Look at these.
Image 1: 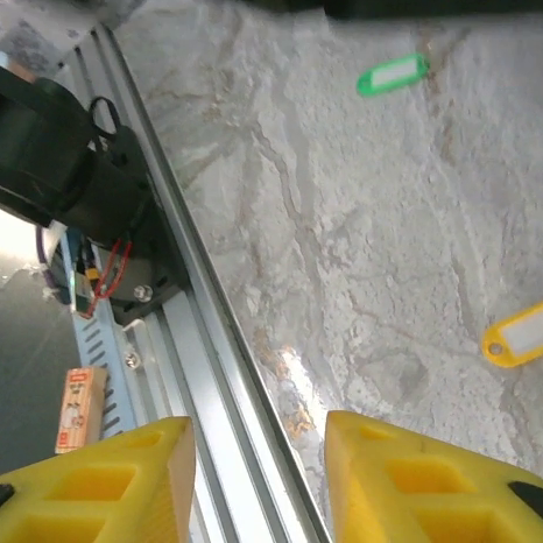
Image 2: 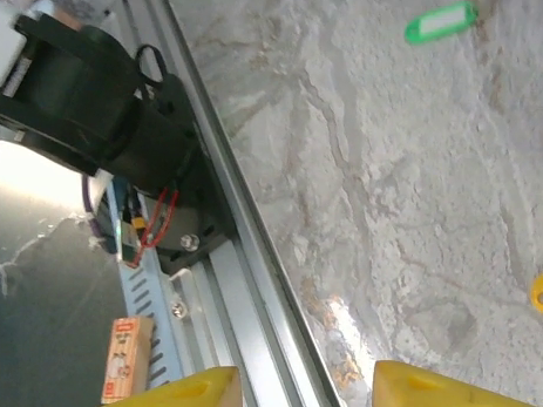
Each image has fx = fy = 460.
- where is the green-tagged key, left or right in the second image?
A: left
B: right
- B: right
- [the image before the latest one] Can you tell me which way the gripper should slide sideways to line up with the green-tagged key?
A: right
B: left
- A: right
